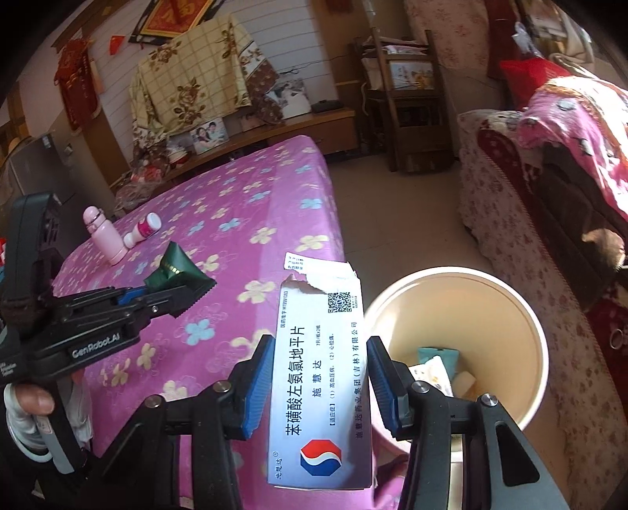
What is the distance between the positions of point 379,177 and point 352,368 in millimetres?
1403

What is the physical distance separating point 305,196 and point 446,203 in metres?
0.90

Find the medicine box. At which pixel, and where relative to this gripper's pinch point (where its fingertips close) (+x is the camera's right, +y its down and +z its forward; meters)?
(320, 377), offset (0.000, 0.009, -0.027)

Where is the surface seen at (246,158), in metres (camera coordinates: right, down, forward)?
(-0.235, -0.391, 0.701)

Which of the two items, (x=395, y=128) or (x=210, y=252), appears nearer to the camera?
(x=210, y=252)

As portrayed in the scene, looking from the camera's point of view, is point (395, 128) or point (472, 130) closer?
point (472, 130)

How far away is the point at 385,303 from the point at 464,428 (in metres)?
0.26

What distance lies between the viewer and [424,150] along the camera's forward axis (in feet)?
3.73

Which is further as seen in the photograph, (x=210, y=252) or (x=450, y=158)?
(x=450, y=158)

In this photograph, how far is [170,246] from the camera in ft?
0.55

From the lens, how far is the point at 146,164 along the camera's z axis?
125.0cm

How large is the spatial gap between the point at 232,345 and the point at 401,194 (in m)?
1.15

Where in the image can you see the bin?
(528, 314)

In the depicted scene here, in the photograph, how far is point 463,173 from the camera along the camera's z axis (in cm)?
70.8

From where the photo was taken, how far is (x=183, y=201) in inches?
23.21

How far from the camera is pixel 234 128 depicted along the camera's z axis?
140.9 centimetres

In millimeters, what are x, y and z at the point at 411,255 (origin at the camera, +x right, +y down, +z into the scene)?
(342, -78, 840)

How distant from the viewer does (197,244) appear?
0.38m

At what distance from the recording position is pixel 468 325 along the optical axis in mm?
354
